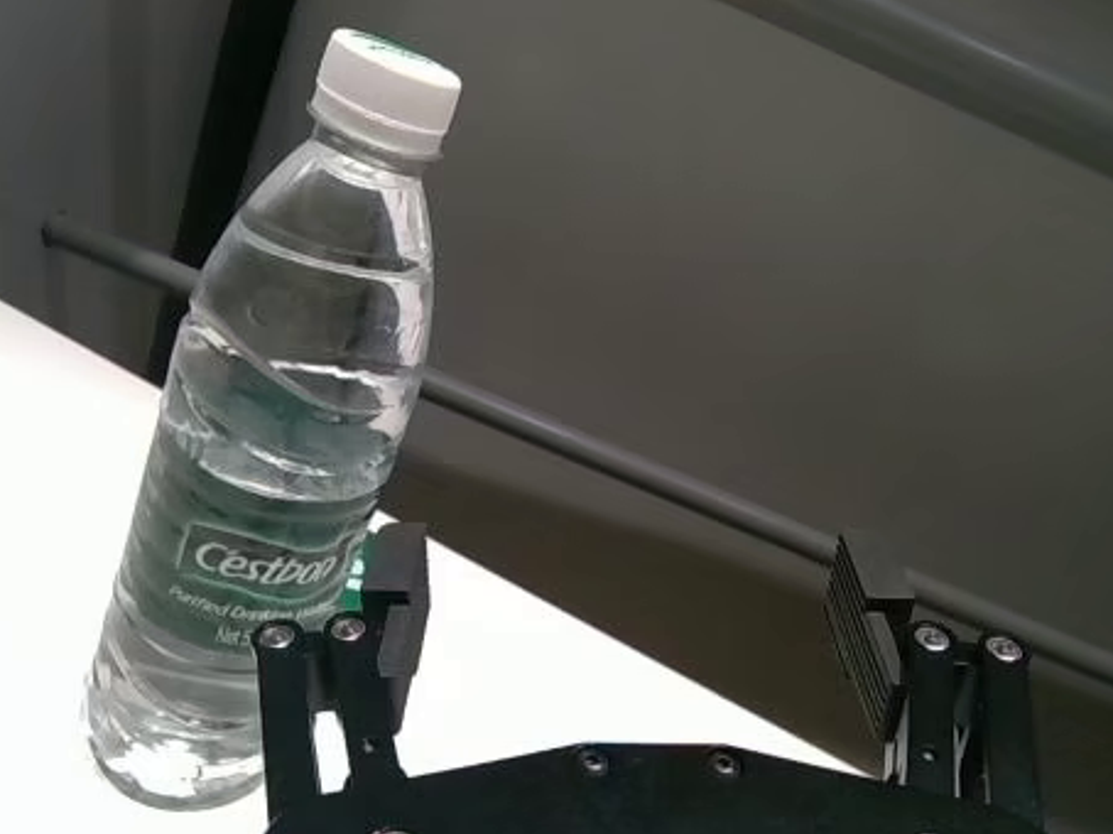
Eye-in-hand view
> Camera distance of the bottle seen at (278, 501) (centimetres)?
Around 23.0 cm.
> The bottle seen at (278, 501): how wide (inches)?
Around 2.3 in.
